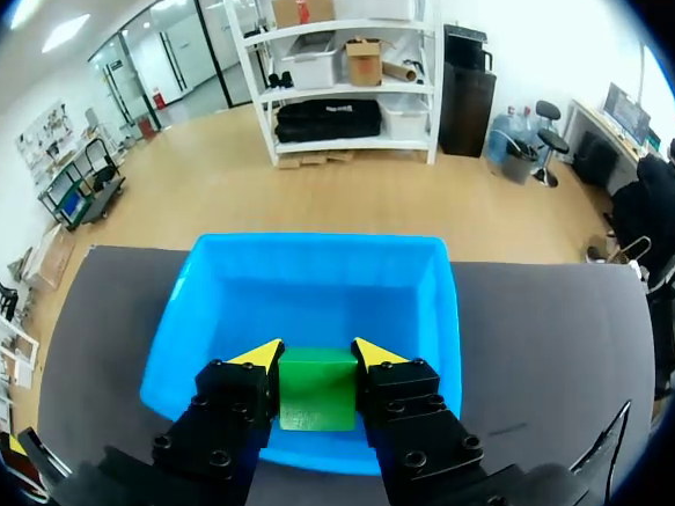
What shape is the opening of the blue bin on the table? It is roughly rectangular with rounded corners.
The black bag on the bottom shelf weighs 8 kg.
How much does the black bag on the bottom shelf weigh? The black bag on the bottom shelf weighs 8 kg.
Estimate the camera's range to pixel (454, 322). Measured from the camera, pixel (454, 322) is 14.5 centimetres away.
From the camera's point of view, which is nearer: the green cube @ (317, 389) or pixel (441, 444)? Of pixel (441, 444) and the green cube @ (317, 389), the one nearer the lens is pixel (441, 444).
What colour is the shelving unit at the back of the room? White
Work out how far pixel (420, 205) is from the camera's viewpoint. From the lens, pixel (420, 205) is about 129.3 centimetres away.
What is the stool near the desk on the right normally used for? It is normally used for sitting on.
